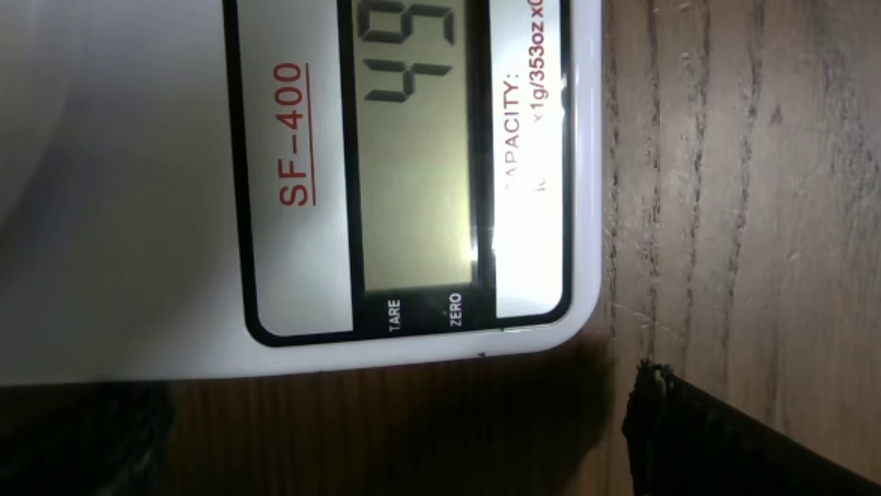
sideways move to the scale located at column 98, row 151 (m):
0.047 left
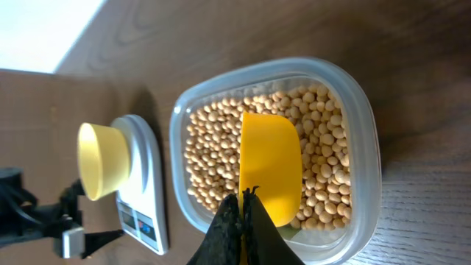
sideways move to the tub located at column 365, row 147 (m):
0.060 right
